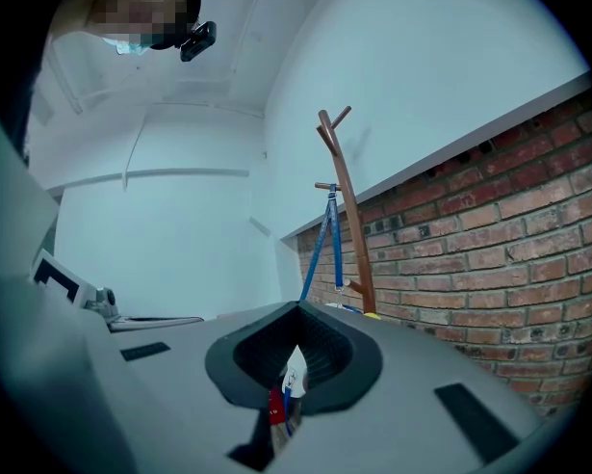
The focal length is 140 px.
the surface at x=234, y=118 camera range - 136.0 centimetres
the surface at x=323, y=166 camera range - 61.1 centimetres
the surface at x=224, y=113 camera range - 132.5 centimetres
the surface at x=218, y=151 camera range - 122.7 centimetres
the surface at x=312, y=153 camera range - 67.8 centimetres
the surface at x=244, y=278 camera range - 111.9 centimetres
